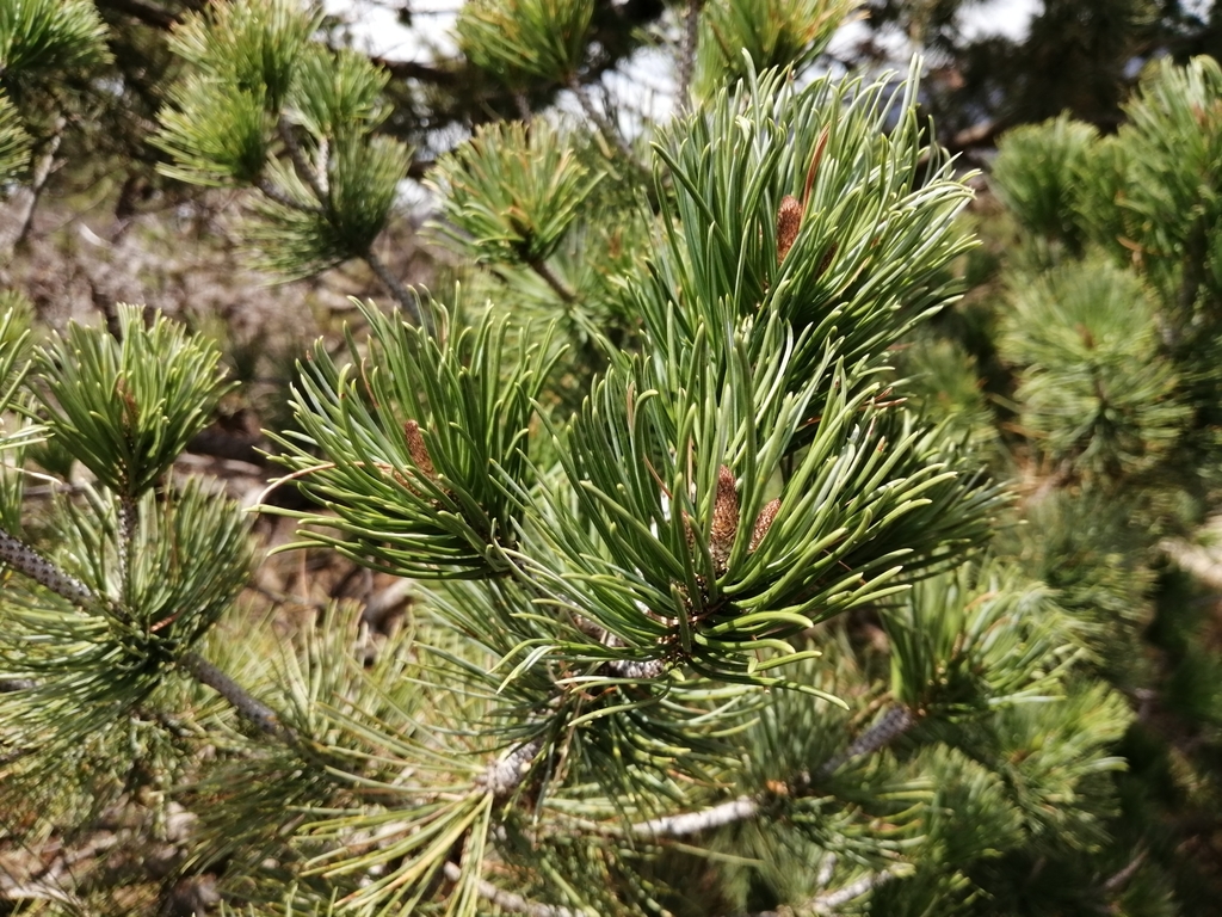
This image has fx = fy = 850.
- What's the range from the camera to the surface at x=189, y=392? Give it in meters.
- 0.258 meters
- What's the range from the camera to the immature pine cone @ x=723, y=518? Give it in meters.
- 0.177 meters
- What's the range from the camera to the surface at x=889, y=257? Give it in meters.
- 0.201 meters
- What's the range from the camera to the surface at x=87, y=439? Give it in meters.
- 0.240 meters
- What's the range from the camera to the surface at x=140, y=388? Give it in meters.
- 0.246 meters
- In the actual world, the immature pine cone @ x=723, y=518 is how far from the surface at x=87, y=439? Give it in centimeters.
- 18.4 centimeters
